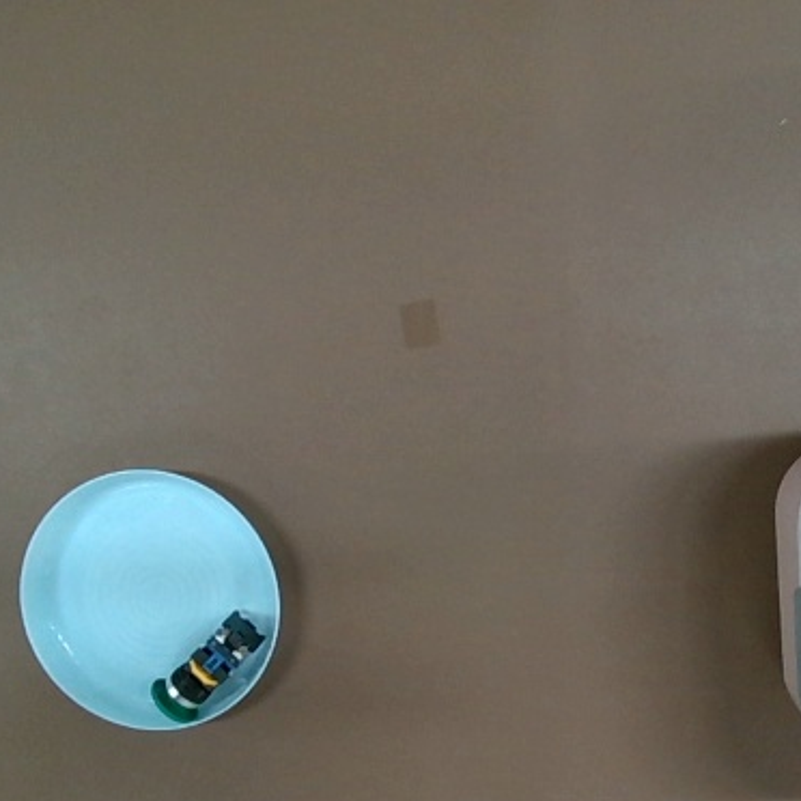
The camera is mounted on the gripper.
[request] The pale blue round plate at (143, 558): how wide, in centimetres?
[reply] Looks like 18 centimetres.
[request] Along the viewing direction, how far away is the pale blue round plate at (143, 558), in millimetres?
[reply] It's roughly 590 millimetres from the lens.
